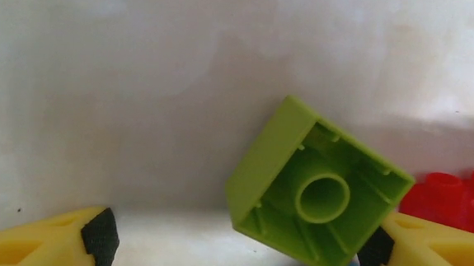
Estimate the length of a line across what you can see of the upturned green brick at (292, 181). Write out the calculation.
Physical size: about 3.7 cm
Opposite edges: (247, 151), (370, 234)
Size in pixels = sqrt((370 - 247)^2 + (234 - 151)^2) = 148 px
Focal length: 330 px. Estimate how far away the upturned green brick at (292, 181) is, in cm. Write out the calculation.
Depth = focal length * physical size / size in pixels = 330 * 3.7 / 148 = 8.2 cm
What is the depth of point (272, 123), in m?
0.088
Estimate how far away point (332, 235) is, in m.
0.082
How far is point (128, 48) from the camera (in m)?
0.081
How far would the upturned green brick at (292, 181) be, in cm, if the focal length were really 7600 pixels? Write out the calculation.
Depth = focal length * physical size / size in pixels = 7600 * 3.7 / 148 = 190.0 cm
